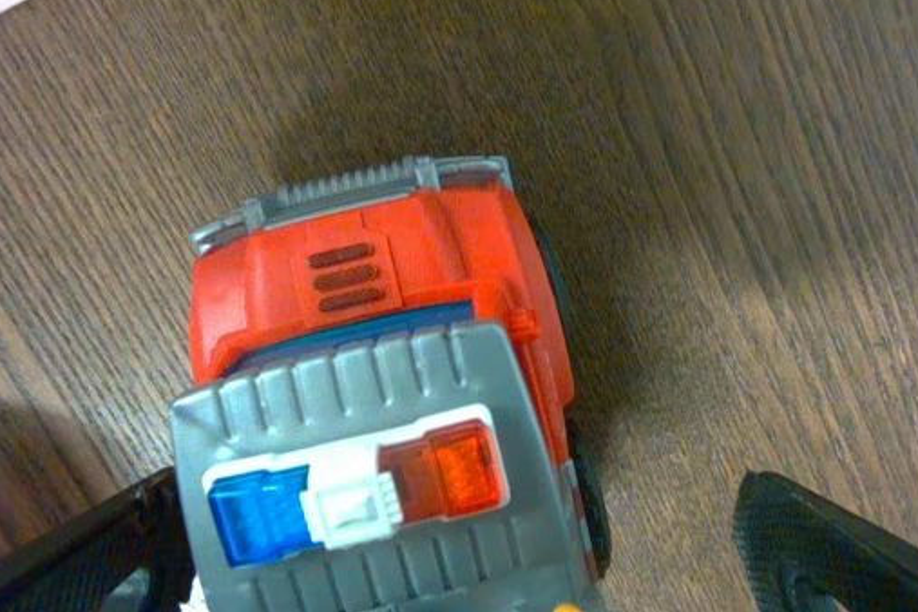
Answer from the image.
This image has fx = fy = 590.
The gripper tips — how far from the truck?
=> 0.039 m
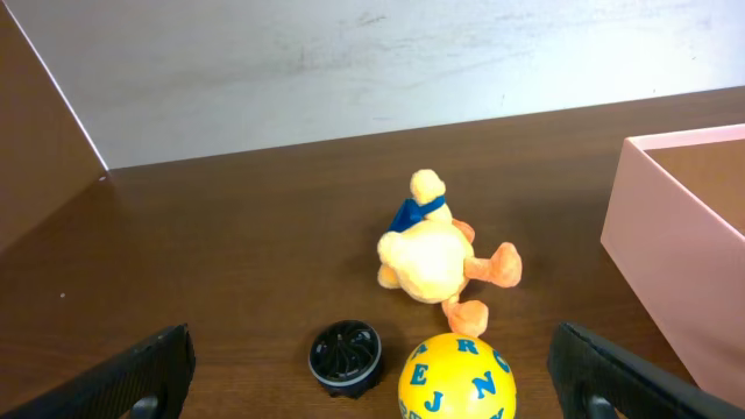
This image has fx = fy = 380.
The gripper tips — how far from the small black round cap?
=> 0.178 m
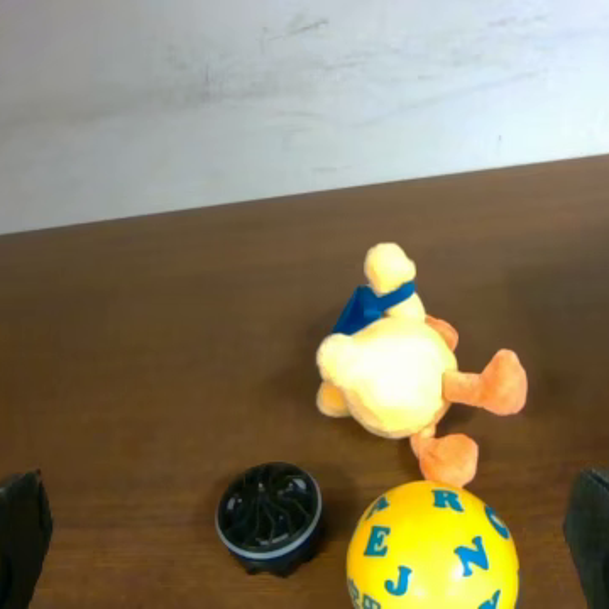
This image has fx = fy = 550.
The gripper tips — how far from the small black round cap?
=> 0.176 m
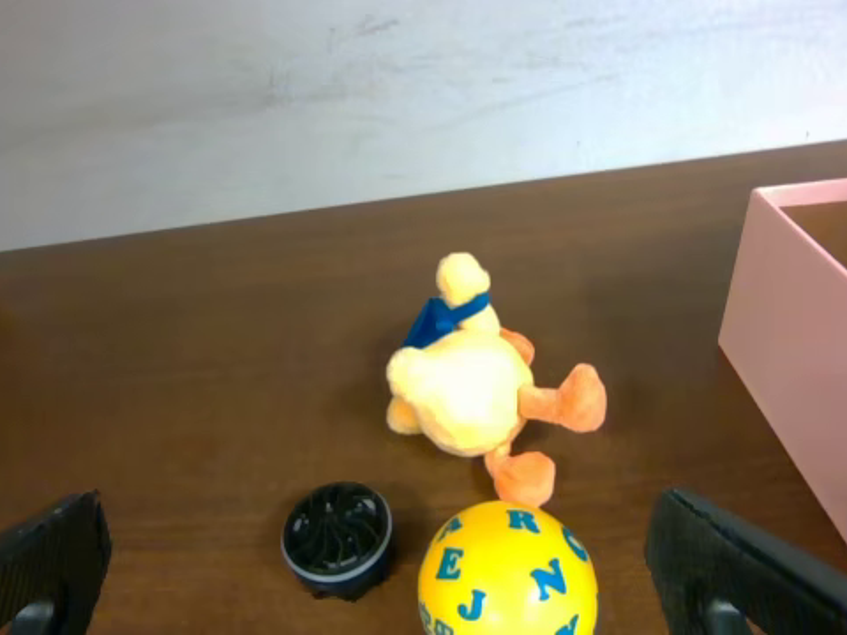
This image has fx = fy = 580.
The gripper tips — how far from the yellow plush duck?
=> 0.195 m
